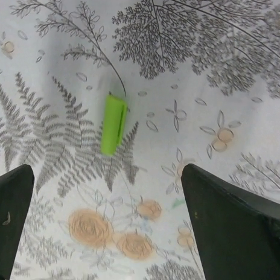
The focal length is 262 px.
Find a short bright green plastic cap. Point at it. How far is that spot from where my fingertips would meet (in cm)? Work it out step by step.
Where the fingertips would meet: at (107, 170), depth ≈ 14.9 cm
Short bright green plastic cap: at (114, 124), depth ≈ 18.1 cm
Forward = object depth - fingertip depth = 18.1 - 14.9 = 3.2 cm
Right of the fingertips ≈ 0.5 cm
Down from the fingertips ≈ -2.8 cm
Distance = √(forward² + right² + down²) = √(3.2² + 0.5² + (-2.8)²) = 4.3 cm
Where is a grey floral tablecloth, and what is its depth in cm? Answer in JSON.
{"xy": [224, 56], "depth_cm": 15.6}
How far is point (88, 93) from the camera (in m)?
0.185
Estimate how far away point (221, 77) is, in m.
0.160
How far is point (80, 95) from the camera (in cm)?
18.7
